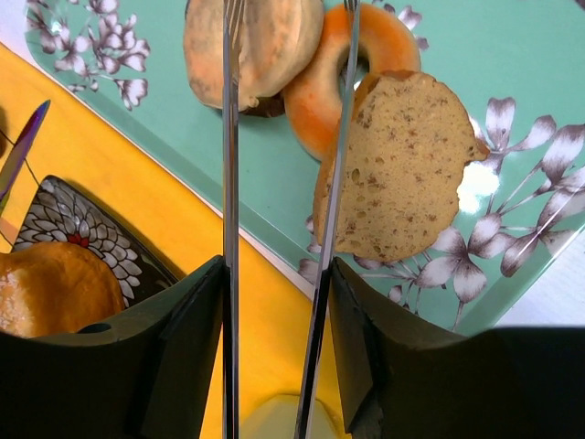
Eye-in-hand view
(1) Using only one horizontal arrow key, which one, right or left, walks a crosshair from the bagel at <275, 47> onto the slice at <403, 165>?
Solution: right
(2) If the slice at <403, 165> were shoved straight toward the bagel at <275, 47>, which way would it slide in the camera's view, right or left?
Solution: left
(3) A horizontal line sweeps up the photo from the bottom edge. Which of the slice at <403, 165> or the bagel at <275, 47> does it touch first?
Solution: the slice
